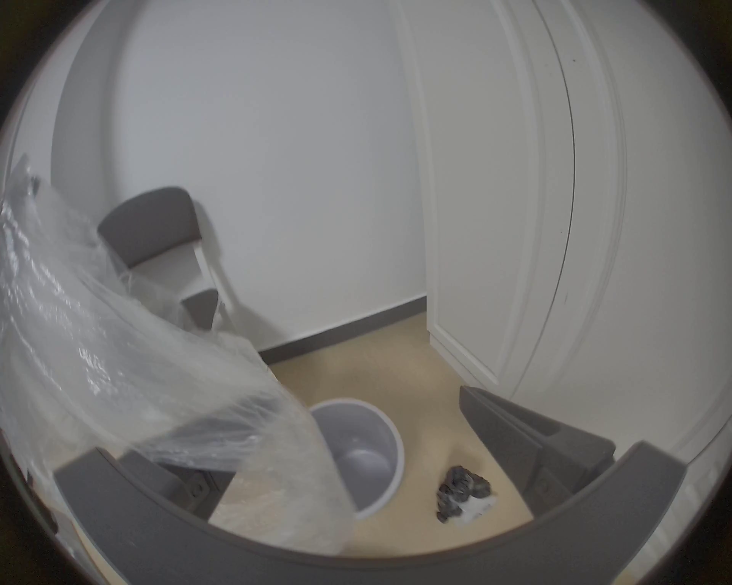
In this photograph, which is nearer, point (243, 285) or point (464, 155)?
point (464, 155)

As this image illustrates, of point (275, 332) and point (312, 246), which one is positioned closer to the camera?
point (312, 246)

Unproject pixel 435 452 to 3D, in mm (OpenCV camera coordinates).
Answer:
(189, 424, 421)

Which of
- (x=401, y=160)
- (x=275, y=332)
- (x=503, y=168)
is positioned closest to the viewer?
(x=503, y=168)

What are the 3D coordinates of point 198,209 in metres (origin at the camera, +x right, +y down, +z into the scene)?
(-0.549, -0.280, 0.494)

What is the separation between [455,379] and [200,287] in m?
0.972

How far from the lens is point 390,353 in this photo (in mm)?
787

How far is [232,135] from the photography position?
43.7 centimetres

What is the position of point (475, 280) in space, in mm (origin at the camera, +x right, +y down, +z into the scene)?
(261, -32, 426)

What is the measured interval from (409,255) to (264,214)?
23.02 inches

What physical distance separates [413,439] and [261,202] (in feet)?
2.813

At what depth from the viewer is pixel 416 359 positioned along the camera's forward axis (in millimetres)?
734

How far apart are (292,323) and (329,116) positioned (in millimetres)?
782

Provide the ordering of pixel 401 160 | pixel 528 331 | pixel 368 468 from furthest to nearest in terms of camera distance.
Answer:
pixel 401 160
pixel 368 468
pixel 528 331

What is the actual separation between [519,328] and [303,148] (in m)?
0.773

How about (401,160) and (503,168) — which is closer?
(503,168)

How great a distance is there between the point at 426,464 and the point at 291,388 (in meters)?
0.537

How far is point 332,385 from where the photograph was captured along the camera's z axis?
0.687 meters

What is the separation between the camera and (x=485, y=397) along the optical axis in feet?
0.234

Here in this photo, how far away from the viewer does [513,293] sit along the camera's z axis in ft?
1.079

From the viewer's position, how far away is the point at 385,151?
614mm

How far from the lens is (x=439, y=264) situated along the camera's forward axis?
1.797 feet

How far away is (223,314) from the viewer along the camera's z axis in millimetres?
602
